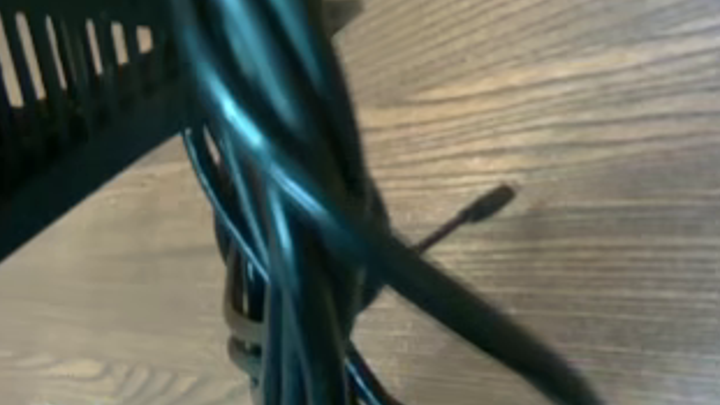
<question>please estimate depth for pixel column 135, row 102</question>
<answer>around 134 millimetres</answer>
<question>is pixel column 443, row 262 further away than 500 millimetres from cam</question>
<answer>no</answer>
<question>I'd like the distance from the camera to pixel column 684, row 61.</question>
<answer>around 323 millimetres</answer>
<question>For this image, determine the depth of pixel column 147, row 341.</question>
<answer>around 556 millimetres</answer>
<question>Determine whether pixel column 209, row 339 is positioned at a distance of less than 300 millimetres from the camera.</question>
<answer>no</answer>
<question>Let me know the depth of pixel column 190, row 329.</question>
<answer>around 520 millimetres</answer>
<question>distance from camera to pixel column 665, row 114?</question>
<answer>around 324 millimetres</answer>
